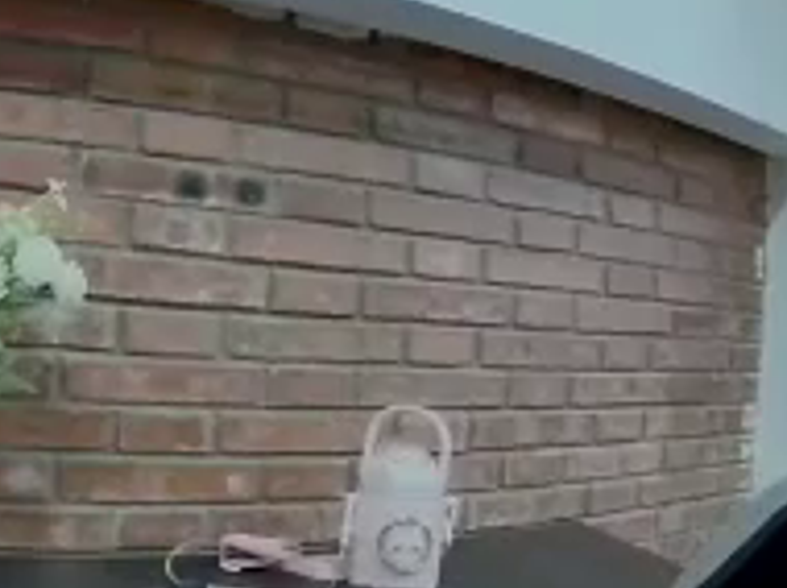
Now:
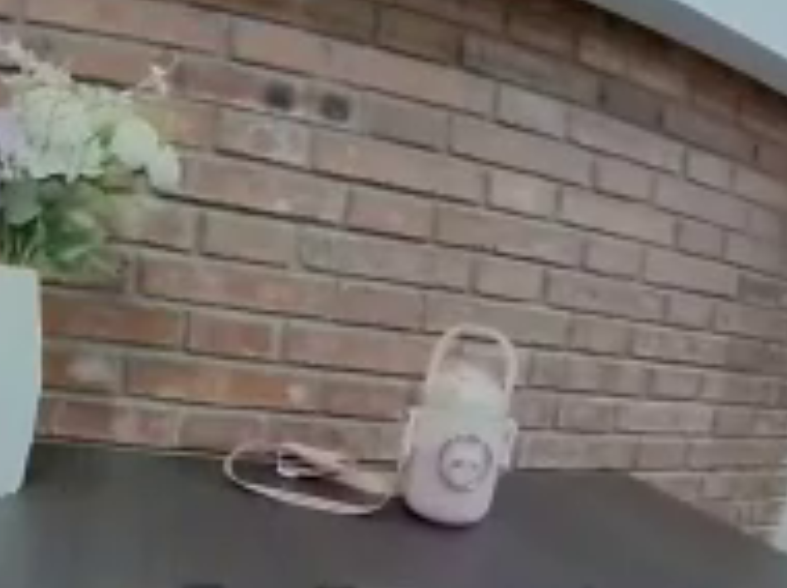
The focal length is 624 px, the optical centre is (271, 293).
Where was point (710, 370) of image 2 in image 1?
[652, 408]
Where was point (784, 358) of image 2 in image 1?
[726, 385]
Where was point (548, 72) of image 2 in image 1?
[463, 134]
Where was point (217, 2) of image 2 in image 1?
[123, 95]
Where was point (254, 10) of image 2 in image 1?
[161, 100]
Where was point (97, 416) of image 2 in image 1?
[32, 524]
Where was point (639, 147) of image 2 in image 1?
[560, 197]
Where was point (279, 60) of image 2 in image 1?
[189, 149]
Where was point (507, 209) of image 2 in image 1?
[432, 275]
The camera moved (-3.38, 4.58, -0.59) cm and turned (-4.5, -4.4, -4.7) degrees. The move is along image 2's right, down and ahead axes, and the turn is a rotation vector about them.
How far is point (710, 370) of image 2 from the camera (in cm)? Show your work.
Same point in image 1: (652, 408)
Lens distortion: too large to triangulate
Depth by eye ≈ 91.3 cm
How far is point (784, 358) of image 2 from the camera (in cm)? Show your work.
Same point in image 1: (726, 385)
Lens distortion: too large to triangulate
Depth by eye ≈ 96.3 cm
